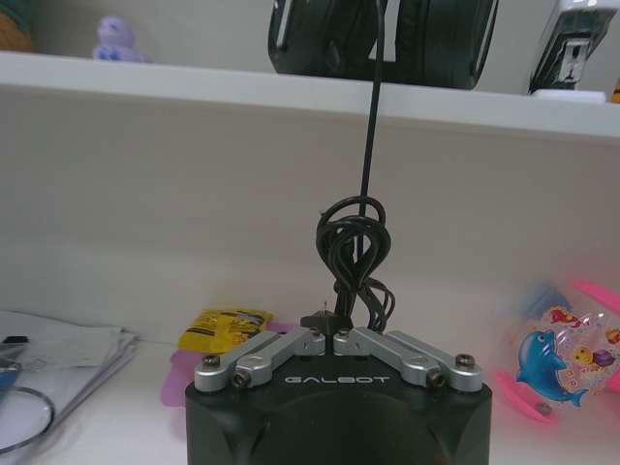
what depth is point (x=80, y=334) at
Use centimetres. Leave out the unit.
50.6
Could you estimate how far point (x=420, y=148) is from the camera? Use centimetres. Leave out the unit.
44.8
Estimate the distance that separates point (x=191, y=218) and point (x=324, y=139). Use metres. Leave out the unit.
0.198
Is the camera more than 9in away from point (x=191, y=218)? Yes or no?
Yes.
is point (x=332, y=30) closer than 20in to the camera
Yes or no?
Yes.
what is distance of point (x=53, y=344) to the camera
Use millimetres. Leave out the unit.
476
